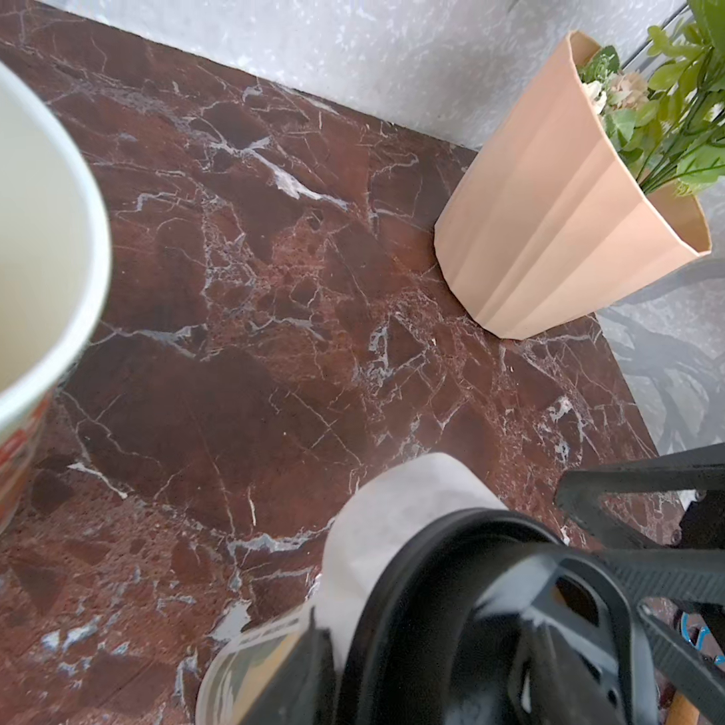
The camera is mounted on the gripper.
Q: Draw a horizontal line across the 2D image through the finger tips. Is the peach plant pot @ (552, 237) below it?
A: no
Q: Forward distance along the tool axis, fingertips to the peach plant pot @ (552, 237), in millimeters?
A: about 296 mm
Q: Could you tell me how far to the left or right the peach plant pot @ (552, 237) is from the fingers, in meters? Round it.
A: right by 0.10 m
